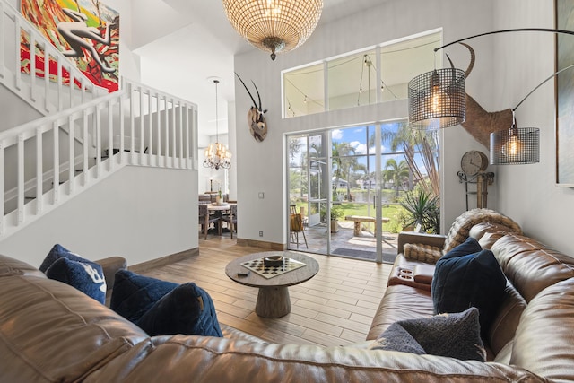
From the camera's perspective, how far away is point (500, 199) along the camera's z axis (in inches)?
119

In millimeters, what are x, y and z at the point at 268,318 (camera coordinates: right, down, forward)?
(-176, 1222, 2373)

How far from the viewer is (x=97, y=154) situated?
10.5 ft

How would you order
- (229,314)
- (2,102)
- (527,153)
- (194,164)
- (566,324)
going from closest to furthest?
(566,324)
(527,153)
(229,314)
(2,102)
(194,164)

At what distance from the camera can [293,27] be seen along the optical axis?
1.80 m

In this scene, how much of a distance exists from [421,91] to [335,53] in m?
3.11

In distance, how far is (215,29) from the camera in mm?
4441

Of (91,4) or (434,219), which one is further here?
(91,4)

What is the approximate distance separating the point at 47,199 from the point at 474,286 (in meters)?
3.98

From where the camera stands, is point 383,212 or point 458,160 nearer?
point 458,160

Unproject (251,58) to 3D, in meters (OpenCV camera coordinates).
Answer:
(-0.72, -2.71, 5.05)

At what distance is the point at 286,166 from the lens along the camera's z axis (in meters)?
4.91

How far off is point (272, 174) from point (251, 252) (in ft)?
5.08

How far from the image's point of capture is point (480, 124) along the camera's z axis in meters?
2.77

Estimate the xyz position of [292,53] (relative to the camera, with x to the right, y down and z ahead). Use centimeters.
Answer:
(11, -257, 459)

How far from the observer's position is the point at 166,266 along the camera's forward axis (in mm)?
3844

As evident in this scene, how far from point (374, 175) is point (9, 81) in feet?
16.7

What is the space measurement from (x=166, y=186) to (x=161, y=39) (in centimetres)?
297

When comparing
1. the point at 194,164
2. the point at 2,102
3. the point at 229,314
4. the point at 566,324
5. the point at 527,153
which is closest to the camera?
the point at 566,324

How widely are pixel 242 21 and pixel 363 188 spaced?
10.4 feet

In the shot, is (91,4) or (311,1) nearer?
(311,1)

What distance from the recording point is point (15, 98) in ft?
10.2

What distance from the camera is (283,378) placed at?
0.42 m
